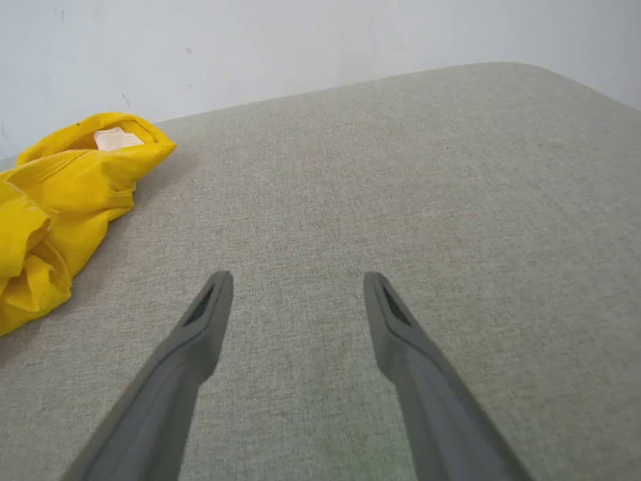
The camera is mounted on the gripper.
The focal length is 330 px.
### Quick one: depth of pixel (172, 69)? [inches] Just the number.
18.8

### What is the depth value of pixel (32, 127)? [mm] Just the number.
504

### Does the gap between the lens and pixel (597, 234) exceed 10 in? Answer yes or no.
No

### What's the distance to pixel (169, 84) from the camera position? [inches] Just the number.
19.3

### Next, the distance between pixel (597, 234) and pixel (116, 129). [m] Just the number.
0.313

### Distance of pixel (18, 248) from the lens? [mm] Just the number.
145

